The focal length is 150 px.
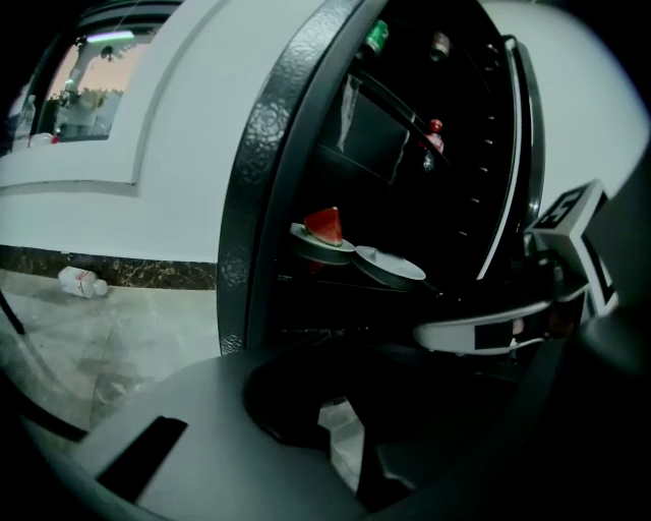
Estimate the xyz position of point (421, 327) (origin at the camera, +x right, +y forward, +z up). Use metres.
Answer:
(0.065, 0.094, -0.049)

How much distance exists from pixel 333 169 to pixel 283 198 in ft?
1.045

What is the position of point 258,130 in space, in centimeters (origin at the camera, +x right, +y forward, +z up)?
(-2.9, 4.9, 5.3)

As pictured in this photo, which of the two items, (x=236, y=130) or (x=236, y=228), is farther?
(x=236, y=130)

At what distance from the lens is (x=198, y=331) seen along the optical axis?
253 mm

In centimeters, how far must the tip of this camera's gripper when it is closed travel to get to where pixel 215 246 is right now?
39.2

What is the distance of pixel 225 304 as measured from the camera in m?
0.075

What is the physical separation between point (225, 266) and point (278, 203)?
0.134ft

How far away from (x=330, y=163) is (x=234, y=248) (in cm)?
33.4

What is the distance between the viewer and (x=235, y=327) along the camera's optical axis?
8.2cm

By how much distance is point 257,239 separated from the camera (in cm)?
6.8

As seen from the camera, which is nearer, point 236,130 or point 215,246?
point 236,130

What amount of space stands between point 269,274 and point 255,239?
0.065 ft

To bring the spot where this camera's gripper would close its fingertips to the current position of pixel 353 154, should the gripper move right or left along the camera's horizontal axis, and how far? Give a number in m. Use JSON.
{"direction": "right", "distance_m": 0.050}

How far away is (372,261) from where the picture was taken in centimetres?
24.5

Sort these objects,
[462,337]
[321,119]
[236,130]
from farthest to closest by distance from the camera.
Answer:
[236,130] → [462,337] → [321,119]

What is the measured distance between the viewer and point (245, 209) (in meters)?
0.061

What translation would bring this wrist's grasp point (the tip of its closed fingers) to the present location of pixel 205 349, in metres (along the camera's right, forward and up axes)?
(-0.253, 0.118, -0.126)

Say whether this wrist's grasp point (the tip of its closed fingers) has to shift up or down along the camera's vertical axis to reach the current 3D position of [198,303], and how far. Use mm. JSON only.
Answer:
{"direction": "down", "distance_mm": 61}

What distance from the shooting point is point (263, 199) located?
0.062m

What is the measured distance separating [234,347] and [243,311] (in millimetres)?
38

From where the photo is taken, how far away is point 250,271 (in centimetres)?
7.3

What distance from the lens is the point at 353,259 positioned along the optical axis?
0.268 meters

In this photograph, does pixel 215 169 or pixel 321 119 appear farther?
pixel 215 169

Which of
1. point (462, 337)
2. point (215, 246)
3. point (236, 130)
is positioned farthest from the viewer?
point (215, 246)

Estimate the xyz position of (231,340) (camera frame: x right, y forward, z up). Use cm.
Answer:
(-6.6, 8.6, -5.5)
